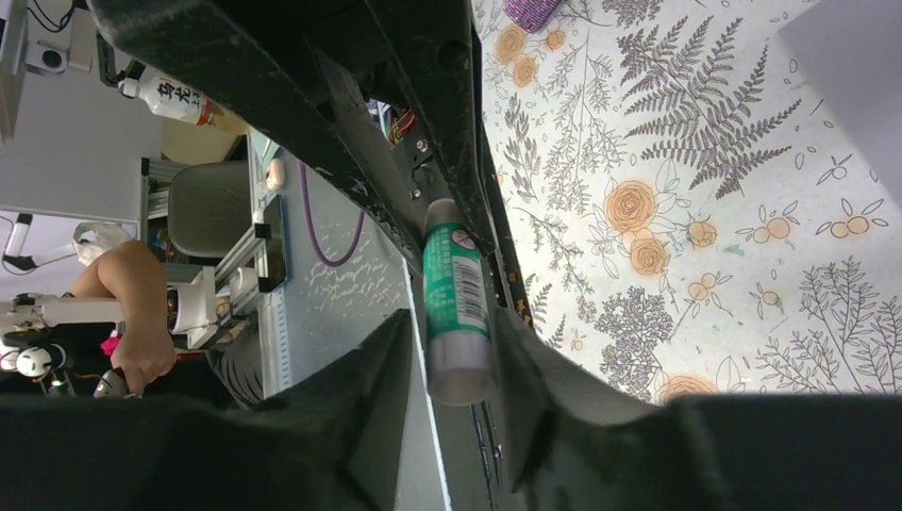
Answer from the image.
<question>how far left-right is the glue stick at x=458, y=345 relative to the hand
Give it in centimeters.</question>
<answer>right 0.2 centimetres</answer>
